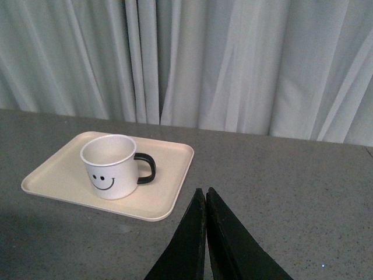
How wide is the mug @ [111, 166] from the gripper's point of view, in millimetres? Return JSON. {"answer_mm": 99}
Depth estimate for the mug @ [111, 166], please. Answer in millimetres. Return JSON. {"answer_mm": 374}
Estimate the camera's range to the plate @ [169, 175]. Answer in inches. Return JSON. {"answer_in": 19.0}
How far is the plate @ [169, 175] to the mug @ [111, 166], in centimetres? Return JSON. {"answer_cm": 14.3}
